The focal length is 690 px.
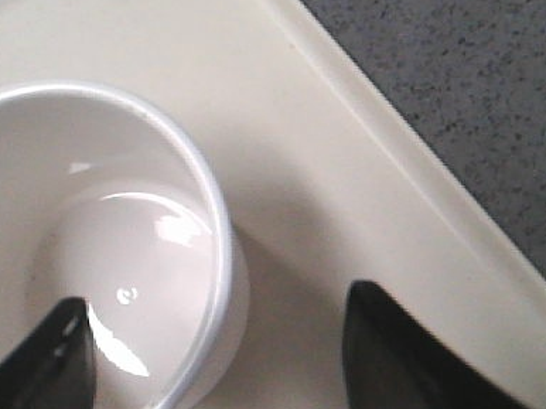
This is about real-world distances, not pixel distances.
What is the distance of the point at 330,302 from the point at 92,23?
0.144 m

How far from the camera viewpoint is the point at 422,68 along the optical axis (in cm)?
26.3

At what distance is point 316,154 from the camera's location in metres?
0.255

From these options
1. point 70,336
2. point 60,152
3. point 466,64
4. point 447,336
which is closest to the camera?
point 70,336

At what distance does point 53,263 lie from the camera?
0.248 m

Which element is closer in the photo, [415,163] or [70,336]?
[70,336]

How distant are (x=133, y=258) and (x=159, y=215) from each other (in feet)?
0.059

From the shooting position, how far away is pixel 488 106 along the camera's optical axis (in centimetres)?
25.9

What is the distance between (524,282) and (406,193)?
0.152ft

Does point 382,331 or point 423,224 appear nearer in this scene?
point 382,331

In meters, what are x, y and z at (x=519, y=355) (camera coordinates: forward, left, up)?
(0.236, -0.078, -0.048)

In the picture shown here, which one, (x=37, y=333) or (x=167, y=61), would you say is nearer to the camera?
(x=37, y=333)

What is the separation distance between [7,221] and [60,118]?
0.182 feet

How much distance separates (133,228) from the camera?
0.824ft

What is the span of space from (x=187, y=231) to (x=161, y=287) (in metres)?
0.022

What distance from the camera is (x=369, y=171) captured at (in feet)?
0.828

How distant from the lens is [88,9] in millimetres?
275

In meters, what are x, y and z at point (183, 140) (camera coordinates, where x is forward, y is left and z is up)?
(0.170, 0.022, 0.016)

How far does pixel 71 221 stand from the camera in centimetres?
25.3

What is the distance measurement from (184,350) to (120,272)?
1.39 inches

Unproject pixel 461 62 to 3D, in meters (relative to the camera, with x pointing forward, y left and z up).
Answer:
(0.263, -0.070, 0.053)

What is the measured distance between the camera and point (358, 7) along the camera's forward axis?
0.889ft

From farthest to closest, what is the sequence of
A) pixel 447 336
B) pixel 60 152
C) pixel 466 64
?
pixel 466 64, pixel 447 336, pixel 60 152
